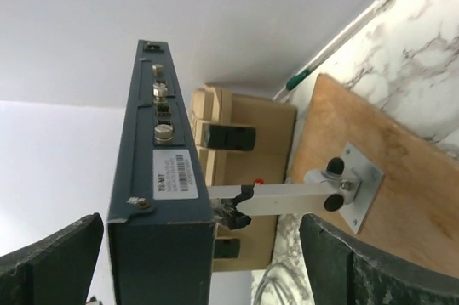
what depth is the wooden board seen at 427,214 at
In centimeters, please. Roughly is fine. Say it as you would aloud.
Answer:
Thirty-five centimetres
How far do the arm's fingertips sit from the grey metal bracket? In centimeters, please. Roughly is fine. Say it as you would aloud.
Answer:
Thirty-eight centimetres
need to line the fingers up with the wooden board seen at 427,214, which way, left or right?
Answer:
Right
